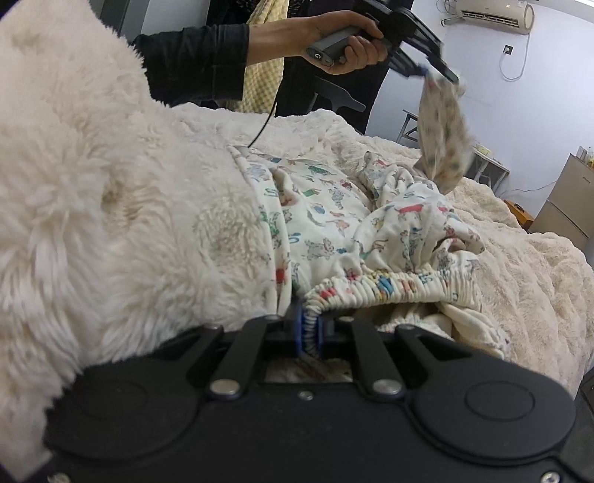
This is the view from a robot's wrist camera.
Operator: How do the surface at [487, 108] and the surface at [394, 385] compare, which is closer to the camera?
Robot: The surface at [394, 385].
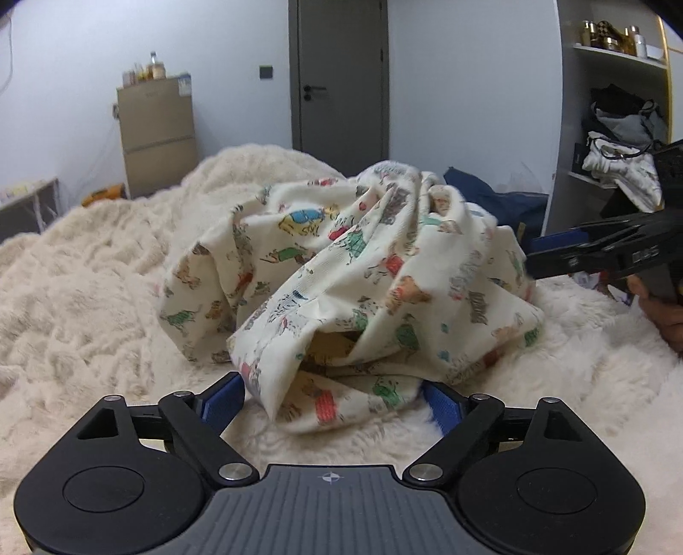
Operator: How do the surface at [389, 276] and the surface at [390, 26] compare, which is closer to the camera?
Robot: The surface at [389, 276].
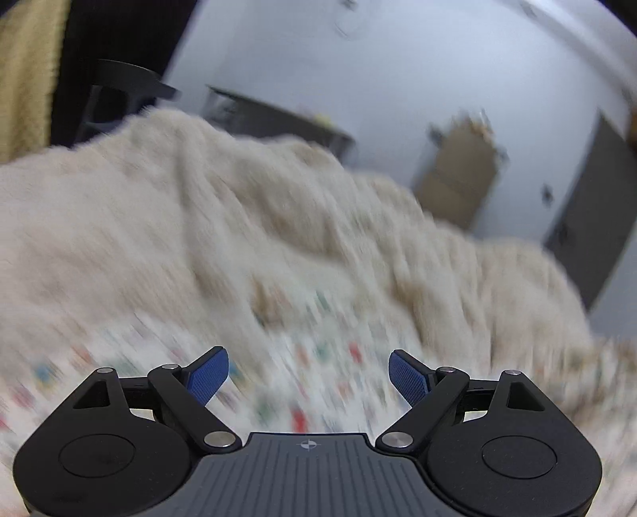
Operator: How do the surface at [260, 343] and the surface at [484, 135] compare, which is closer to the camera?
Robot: The surface at [260, 343].
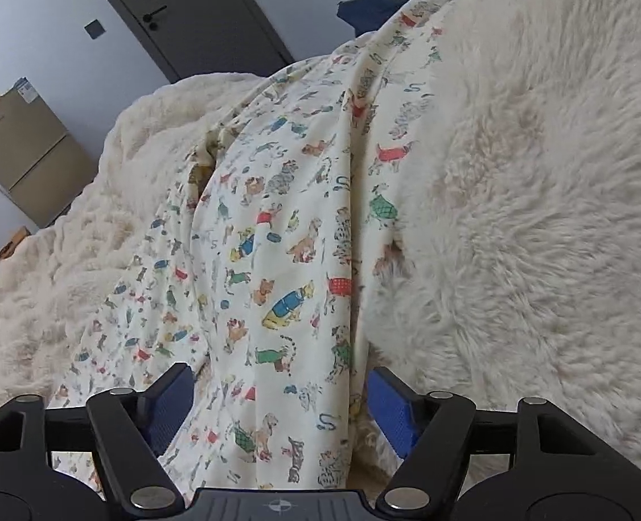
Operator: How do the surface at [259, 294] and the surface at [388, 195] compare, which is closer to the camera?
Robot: The surface at [388, 195].
